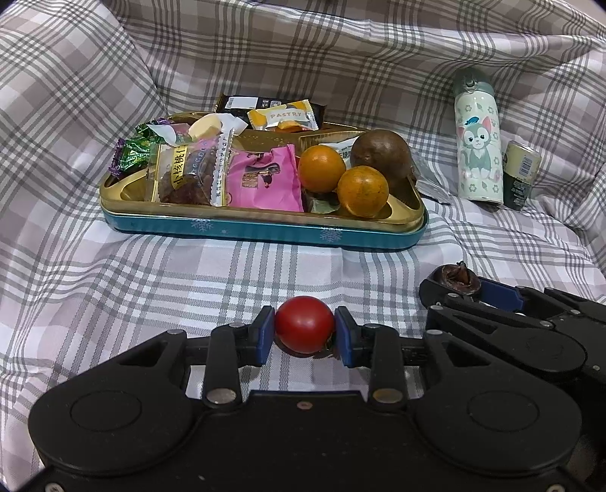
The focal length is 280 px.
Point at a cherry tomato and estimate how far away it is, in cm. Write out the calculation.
Pixel: (303, 320)
Edge pixels: (277, 309), (328, 337)
Apparent span = √((328 − 277)² + (337 − 309)²) = 58 px
Actual span ≈ 3.0 cm
Depth = focal length × actual span ÷ apparent span = 280 × 3.0 ÷ 58 = 14.5 cm
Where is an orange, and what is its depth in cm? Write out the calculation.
Pixel: (320, 163)
Edge pixels: (307, 190), (331, 148)
Apparent span = √((331 − 307)² + (190 − 148)²) = 48 px
Actual span ≈ 3.8 cm
Depth = focal length × actual span ÷ apparent span = 280 × 3.8 ÷ 48 = 22.2 cm
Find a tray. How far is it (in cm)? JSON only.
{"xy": [398, 228], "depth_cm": 21.7}
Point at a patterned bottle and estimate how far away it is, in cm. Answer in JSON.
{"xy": [476, 115], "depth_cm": 28.9}
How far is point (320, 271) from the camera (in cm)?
20.8
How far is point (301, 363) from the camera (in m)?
0.158
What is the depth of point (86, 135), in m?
0.222
